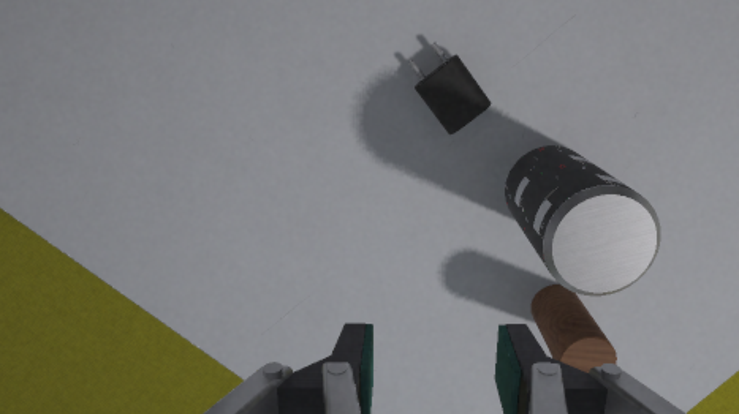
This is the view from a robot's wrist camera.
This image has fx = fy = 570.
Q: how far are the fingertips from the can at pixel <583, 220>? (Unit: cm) 17.4 cm
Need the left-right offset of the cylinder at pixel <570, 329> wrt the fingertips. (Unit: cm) Right 10.5 cm
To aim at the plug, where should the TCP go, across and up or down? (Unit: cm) Right 2.4 cm, then up 4.4 cm
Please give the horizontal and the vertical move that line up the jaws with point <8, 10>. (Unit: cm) Left 27.1 cm, then up 9.6 cm
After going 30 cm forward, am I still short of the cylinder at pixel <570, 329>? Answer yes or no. No
